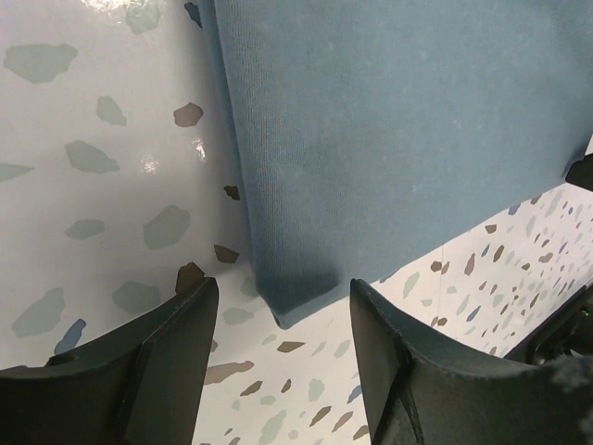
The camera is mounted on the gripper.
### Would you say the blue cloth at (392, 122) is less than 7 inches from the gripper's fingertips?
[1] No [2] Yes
2

